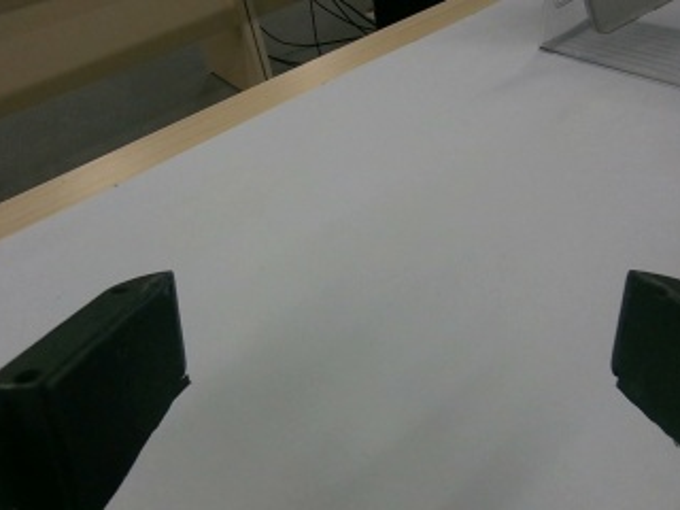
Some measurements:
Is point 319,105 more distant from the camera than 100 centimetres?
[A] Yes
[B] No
B
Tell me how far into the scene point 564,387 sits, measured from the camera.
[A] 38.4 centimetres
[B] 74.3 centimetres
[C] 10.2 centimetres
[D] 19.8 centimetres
D
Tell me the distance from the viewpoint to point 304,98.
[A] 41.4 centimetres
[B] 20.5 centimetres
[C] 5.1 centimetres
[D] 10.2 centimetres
A
